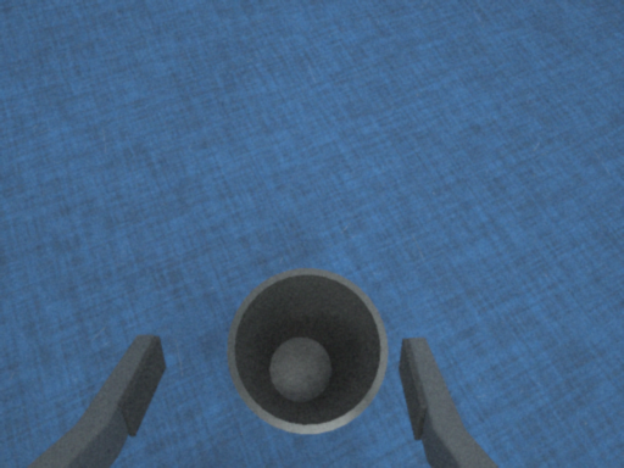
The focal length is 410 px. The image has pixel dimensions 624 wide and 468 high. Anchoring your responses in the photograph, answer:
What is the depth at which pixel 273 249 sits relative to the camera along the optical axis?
0.982ft

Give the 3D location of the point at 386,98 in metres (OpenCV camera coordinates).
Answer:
(0.066, -0.120, 0.361)

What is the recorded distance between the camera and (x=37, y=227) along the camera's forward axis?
29.6 centimetres

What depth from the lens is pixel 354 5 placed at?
1.328ft

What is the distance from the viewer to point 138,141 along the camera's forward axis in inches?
12.96

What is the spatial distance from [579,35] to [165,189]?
421 millimetres

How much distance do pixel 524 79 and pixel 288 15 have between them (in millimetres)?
231

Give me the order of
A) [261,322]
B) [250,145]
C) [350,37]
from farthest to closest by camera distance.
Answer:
[350,37]
[250,145]
[261,322]

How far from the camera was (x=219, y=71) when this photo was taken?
363mm

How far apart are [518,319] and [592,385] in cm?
6.1

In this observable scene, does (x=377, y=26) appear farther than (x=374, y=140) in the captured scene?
Yes

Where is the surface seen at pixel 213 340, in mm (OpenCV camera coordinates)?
(-65, 71, 272)

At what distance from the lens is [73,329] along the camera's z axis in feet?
0.89

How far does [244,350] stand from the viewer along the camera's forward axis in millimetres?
182

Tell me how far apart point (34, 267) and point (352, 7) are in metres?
0.36

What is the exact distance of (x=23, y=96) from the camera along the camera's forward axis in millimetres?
341

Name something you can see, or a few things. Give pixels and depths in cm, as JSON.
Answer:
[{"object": "cup", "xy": [307, 351], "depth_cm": 26.8}]

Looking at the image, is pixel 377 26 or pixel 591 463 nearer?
pixel 591 463
